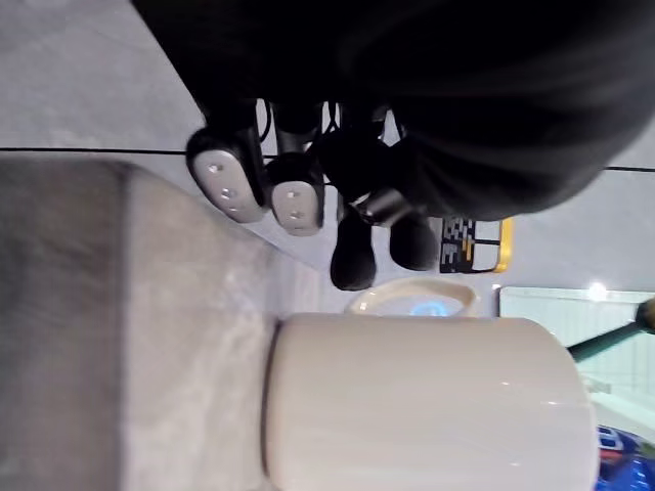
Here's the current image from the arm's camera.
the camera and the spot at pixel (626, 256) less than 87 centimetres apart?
Yes.

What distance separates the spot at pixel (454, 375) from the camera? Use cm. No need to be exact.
10 centimetres.

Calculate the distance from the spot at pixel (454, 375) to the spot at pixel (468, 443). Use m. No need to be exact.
0.02 metres.

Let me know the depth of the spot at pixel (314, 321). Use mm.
116 millimetres.

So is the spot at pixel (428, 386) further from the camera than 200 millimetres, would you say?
No.

